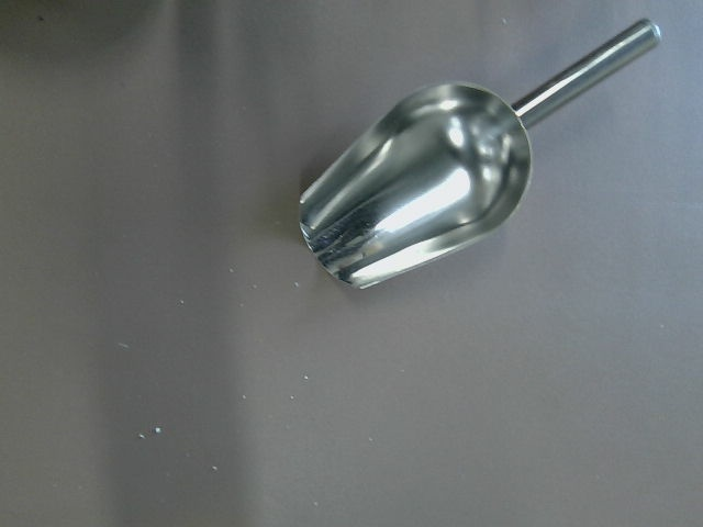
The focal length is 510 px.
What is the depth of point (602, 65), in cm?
29.1
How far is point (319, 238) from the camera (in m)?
0.328
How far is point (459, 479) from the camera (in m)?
0.348
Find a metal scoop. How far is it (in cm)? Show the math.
Location: (435, 175)
Edges: (438, 85), (525, 187)
Apparent size = sqrt((525 - 438)**2 + (187 - 85)**2) = 134 px
Real size ~ 7.9 cm
Depth = focal length * real size / apparent size = 510 * 7.9 / 134 = 30.1 cm
